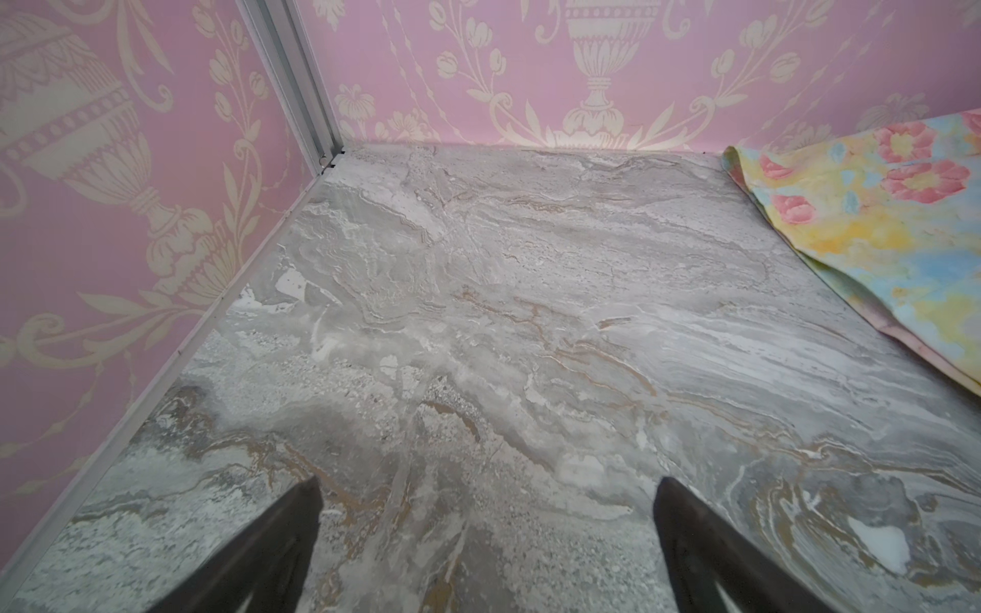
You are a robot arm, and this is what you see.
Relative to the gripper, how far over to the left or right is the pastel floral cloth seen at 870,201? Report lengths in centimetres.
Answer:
Right 30.9 centimetres
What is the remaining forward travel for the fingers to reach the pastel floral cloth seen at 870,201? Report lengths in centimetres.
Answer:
About 21.3 centimetres
